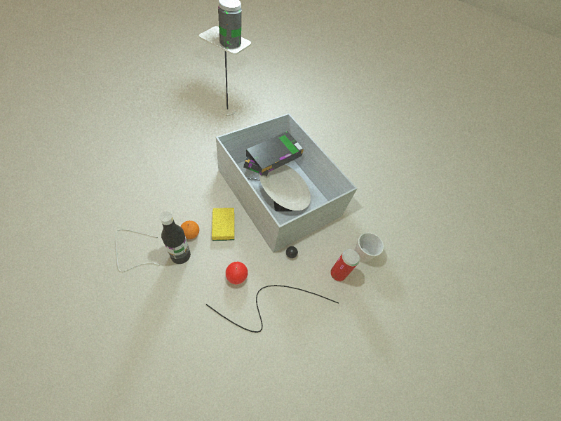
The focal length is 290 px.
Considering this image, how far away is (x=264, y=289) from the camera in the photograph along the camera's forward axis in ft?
2.911

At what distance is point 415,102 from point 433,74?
353 mm

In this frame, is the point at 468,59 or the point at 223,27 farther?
the point at 468,59

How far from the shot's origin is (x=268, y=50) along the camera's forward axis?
64.42 inches

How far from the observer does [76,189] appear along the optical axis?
0.997 m

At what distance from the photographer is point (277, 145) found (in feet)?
3.352

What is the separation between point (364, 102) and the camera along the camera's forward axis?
1480 millimetres

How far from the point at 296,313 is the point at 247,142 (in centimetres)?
62.6

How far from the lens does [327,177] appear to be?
41.07 inches

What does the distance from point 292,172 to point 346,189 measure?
0.241m

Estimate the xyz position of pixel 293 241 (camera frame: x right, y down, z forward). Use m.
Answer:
(0.044, 0.106, 0.984)

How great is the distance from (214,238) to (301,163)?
0.460m

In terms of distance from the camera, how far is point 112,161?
3.540ft

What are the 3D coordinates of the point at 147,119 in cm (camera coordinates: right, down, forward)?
(-55.9, -38.2, 122.1)

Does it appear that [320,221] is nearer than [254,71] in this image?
Yes

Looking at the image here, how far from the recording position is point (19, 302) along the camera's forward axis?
0.785 meters

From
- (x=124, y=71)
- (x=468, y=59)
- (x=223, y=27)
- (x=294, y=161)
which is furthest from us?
(x=468, y=59)

